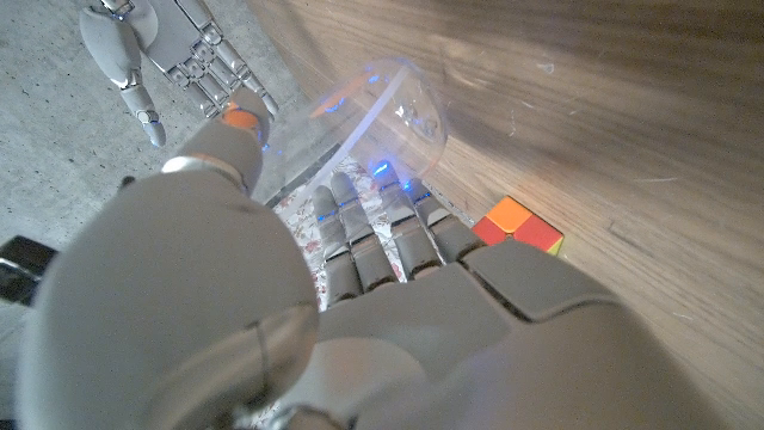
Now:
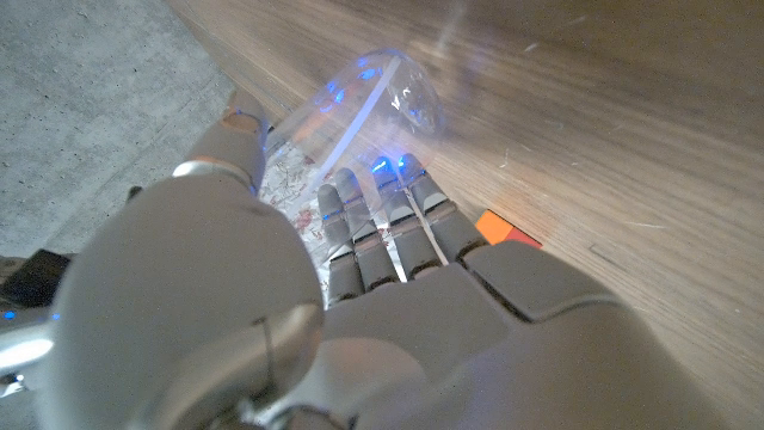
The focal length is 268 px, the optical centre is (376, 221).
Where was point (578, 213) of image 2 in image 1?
[589, 180]
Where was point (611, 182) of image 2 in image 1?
[611, 128]
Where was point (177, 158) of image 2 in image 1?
hidden
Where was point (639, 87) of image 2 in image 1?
[612, 0]
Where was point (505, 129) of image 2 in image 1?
[508, 88]
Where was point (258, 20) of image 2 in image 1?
[322, 29]
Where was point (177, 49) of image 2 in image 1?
[269, 70]
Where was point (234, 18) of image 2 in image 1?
[307, 32]
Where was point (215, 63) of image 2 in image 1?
[296, 83]
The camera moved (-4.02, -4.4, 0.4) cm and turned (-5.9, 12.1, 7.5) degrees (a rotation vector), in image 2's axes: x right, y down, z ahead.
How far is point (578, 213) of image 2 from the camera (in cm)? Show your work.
Same point in image 1: (589, 180)
Lens distortion: small
Without the rotation = (589, 180) rotated by (5.9, -12.1, -7.5) degrees = (505, 137)
Shift in y = 137 − 213 = -76 px
Pixels from centre = 137 − 221 = -84 px
Depth = (focal length × move down − pixels from centre × move ahead) / shift = (268 × (-4.4) − (-84) × 0.4) / (-76) = (-1179.2 − (-33.6)) / (-76) = -1145.6 / (-76) = 15.1 cm
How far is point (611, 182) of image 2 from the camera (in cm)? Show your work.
Same point in image 1: (611, 128)
Lens distortion: small
Without the rotation = (611, 128) rotated by (5.9, -12.1, -7.5) degrees = (519, 87)
Shift in y = 87 − 182 = -95 px
Pixels from centre = 87 − 221 = -134 px
Depth = (focal length × move down − pixels from centre × move ahead) / shift = (268 × (-4.4) − (-134) × 0.4) / (-95) = (-1179.2 − (-53.6)) / (-95) = -1125.6 / (-95) = 11.8 cm
